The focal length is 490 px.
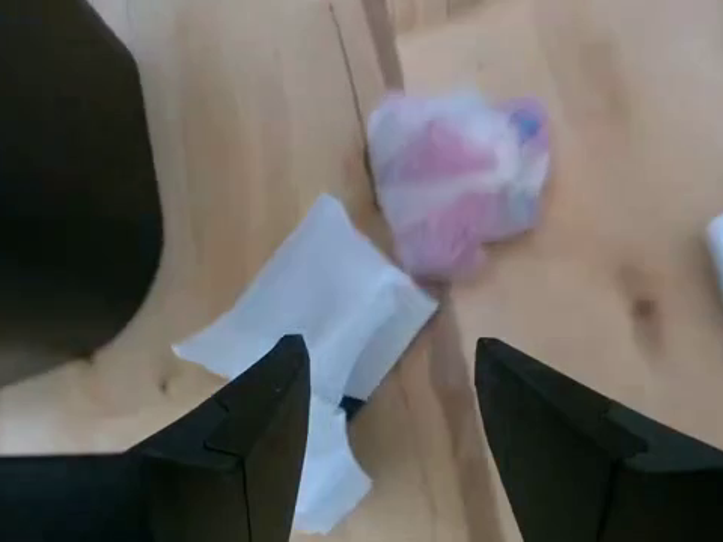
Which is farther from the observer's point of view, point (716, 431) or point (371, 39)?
point (371, 39)

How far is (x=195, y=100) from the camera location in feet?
0.647

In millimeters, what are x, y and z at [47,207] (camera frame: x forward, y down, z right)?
(135, -18, -88)

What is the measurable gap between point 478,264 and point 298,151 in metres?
0.077

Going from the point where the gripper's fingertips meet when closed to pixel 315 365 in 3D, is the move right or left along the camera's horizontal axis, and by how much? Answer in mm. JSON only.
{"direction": "left", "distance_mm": 24}

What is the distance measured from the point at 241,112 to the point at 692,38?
153 millimetres

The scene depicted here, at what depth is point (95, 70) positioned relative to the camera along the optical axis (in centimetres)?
17.5

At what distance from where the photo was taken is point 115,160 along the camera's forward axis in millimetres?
170

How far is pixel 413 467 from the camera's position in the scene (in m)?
0.143

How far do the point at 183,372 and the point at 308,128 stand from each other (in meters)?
0.098

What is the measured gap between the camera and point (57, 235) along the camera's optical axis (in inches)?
5.46

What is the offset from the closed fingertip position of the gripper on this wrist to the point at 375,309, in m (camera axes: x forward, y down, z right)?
(0.044, -0.008, -0.005)

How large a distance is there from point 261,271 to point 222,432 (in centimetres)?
11.0

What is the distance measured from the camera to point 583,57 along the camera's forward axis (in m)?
0.157

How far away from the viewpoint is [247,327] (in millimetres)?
165

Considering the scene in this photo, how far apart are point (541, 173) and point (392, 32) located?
7.9cm

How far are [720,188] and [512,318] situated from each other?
6.8cm

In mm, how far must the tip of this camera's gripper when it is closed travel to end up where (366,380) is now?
45

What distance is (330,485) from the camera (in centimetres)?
14.4

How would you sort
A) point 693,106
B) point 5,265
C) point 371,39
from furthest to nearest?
point 371,39 → point 693,106 → point 5,265

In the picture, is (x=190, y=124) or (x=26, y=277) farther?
(x=190, y=124)

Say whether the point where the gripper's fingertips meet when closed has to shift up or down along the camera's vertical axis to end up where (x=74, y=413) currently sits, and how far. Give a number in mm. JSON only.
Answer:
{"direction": "down", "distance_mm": 33}

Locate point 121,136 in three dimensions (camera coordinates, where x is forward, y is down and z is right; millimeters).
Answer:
(179, -50, -88)

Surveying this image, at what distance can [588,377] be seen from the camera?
0.445 ft

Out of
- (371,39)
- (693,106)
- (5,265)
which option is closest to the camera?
(5,265)

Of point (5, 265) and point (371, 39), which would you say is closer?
point (5, 265)

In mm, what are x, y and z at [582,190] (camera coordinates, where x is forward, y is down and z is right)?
(148, -24, 67)
